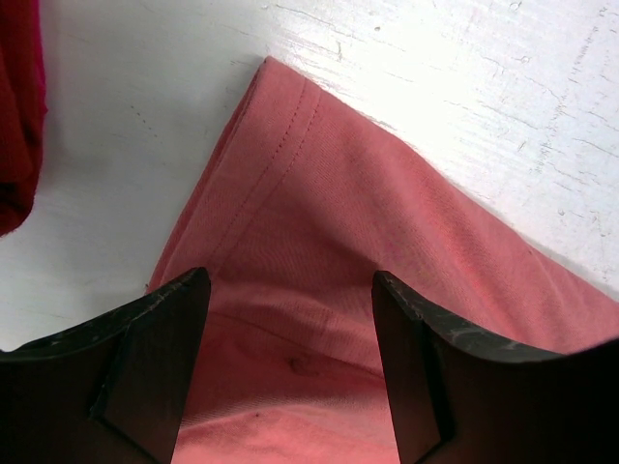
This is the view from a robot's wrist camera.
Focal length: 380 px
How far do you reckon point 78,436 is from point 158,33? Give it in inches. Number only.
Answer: 4.7
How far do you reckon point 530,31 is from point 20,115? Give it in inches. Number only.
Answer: 6.9
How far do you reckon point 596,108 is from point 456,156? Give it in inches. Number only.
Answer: 2.5
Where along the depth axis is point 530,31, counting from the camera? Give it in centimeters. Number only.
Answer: 14.3
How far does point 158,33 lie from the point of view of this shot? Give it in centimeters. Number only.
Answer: 12.6
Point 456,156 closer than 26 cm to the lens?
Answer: Yes
